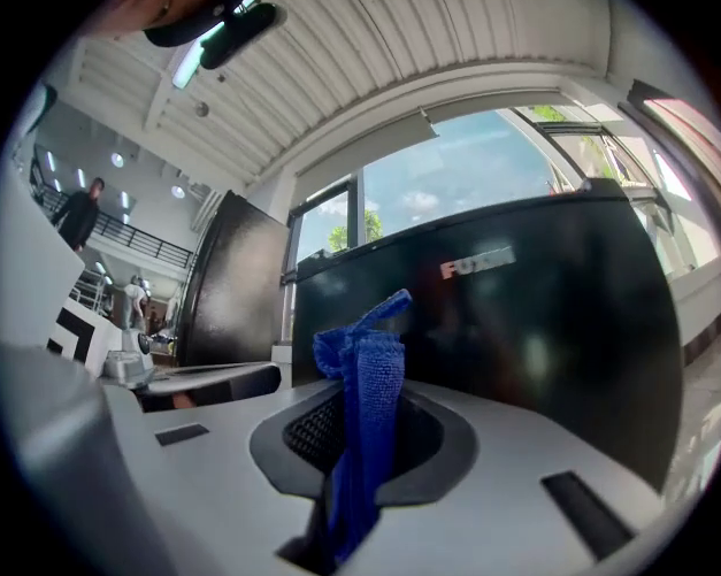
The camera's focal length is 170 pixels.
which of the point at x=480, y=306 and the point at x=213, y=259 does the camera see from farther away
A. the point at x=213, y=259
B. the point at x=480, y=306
A
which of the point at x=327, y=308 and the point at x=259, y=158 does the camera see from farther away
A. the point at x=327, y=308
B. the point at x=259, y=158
B
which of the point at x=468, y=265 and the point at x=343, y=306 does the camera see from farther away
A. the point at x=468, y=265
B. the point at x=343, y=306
B
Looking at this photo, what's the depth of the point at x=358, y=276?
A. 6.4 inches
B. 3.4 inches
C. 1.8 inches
A
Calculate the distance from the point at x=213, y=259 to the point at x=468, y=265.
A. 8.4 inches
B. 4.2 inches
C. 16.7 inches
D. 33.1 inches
D
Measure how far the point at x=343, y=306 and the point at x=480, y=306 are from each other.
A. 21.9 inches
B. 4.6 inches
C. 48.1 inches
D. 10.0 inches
B
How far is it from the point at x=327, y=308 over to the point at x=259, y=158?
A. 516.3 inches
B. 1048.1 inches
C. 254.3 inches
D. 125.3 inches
D
